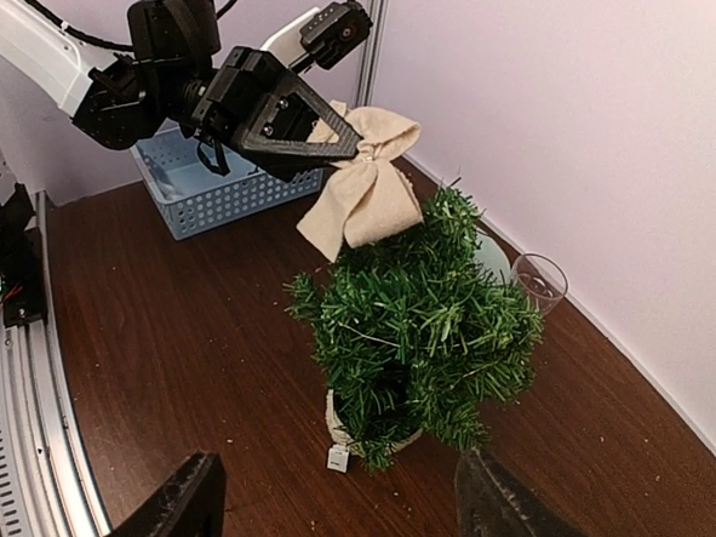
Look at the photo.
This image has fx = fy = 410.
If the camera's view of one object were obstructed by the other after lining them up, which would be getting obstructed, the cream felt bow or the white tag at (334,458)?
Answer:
the white tag
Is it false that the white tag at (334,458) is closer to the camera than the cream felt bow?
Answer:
yes
